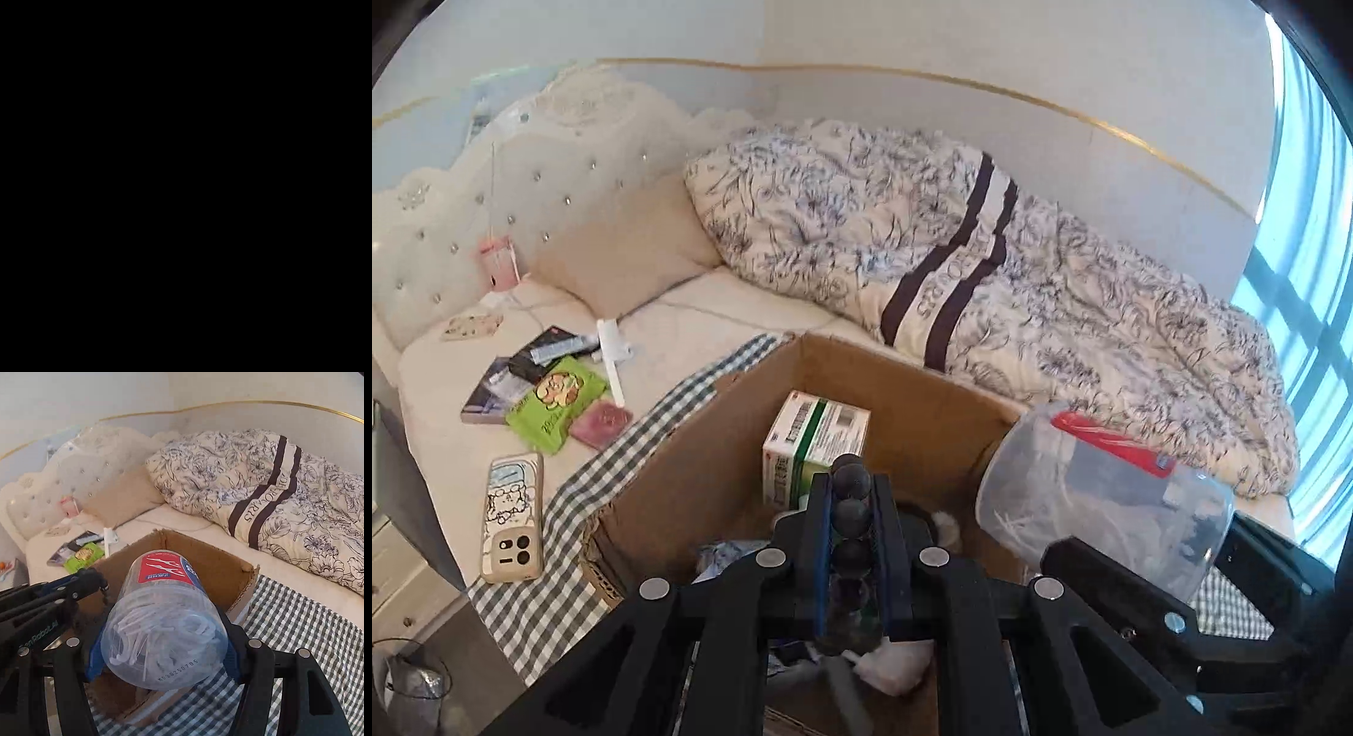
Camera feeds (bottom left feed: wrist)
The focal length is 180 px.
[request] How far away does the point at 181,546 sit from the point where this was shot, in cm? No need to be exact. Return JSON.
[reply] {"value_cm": 36}
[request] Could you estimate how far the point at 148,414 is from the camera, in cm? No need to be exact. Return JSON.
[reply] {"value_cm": 119}
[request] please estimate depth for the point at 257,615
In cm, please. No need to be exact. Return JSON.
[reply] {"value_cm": 34}
